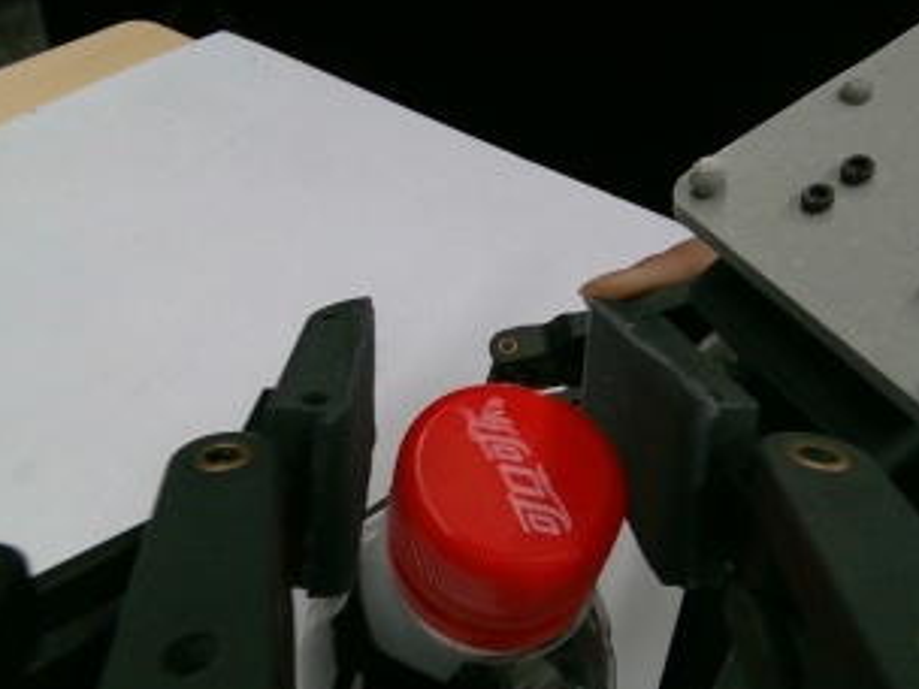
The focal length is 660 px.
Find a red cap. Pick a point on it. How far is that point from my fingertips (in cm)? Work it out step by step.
Where the fingertips would meet: at (491, 391), depth ≈ 11.4 cm
Red cap: at (506, 515), depth ≈ 8.3 cm
Ahead = object depth - fingertip depth = 8.3 - 11.4 = -3.1 cm
Right of the fingertips ≈ -0.1 cm
Down from the fingertips ≈ 1.4 cm
Distance = sqrt(ahead^2 + right^2 + down^2) = sqrt((-3.1)^2 + (-0.1)^2 + 1.4^2) = 3.4 cm
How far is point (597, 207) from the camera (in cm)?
48.5
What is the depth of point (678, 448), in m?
0.08
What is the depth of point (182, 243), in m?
0.38
